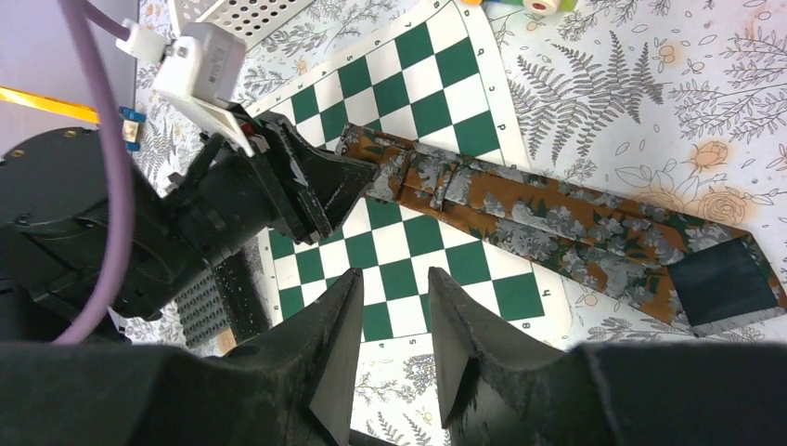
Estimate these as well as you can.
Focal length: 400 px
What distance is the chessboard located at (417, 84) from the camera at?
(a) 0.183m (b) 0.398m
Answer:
b
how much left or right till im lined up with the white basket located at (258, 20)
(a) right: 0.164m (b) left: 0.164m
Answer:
b
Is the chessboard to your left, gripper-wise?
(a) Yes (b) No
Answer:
b
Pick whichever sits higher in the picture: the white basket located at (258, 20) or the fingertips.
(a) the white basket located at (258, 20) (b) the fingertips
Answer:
a
